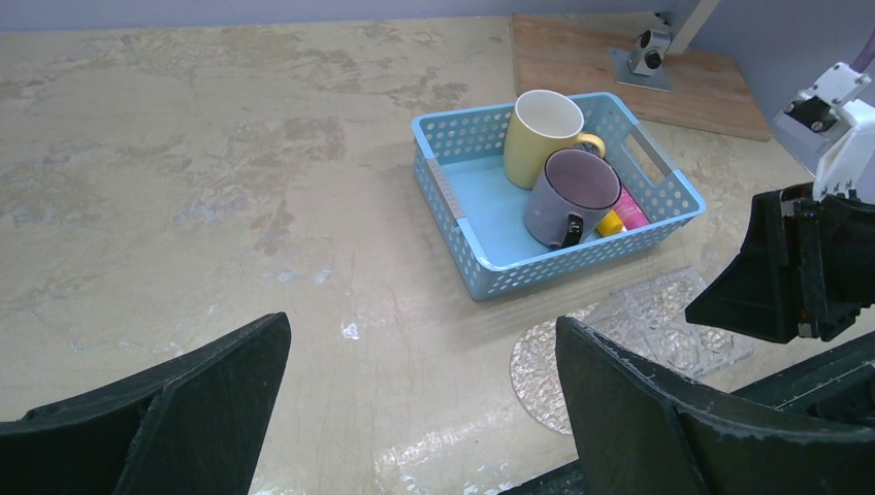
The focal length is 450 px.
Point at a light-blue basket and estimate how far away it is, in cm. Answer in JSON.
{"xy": [475, 200], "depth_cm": 55.5}
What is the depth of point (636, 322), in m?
0.503
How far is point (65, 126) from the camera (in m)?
0.510
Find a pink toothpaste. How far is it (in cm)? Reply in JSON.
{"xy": [629, 208], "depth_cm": 55.8}
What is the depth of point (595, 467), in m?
0.108
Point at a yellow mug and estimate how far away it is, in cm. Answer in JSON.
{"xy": [542, 112], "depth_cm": 54.3}
